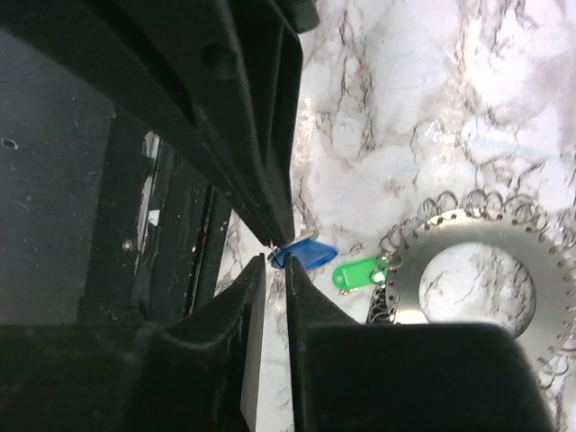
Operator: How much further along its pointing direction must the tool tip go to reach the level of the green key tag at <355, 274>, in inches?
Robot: 3.1
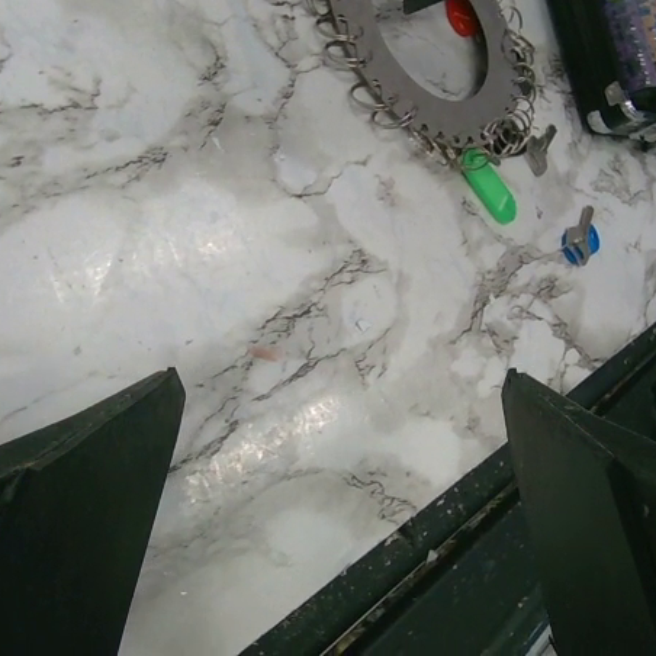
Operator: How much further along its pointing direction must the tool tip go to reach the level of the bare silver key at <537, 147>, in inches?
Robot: 9.4
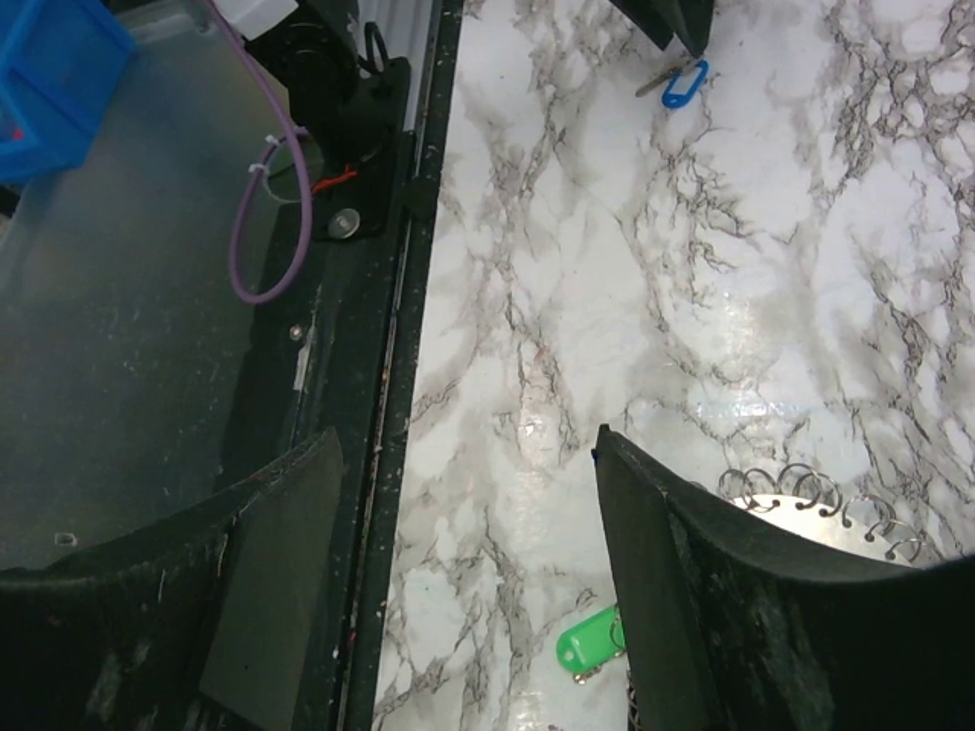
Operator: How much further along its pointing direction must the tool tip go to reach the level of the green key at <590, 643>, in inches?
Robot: 0.5
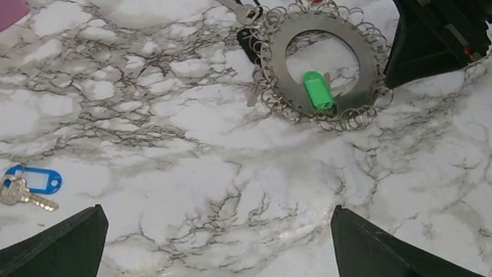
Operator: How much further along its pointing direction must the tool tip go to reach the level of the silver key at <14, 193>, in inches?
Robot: 4.8
